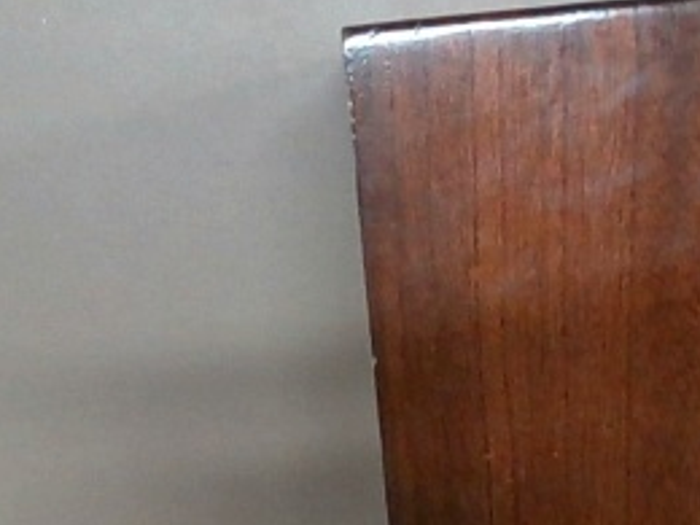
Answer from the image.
| the surface at x=650, y=187 range from camera (centimeters) | 35.4 |
| the surface at x=445, y=181 range from camera (centimeters) | 35.3 |
| the surface at x=281, y=327 range from camera (centimeters) | 57.3 |
| the surface at x=555, y=176 range from camera (centimeters) | 35.3 |
| the surface at x=488, y=507 range from camera (centimeters) | 37.0 |
| the surface at x=1, y=44 range from camera (centimeters) | 55.2 |
| the surface at x=693, y=426 camera depth (centimeters) | 36.7 |
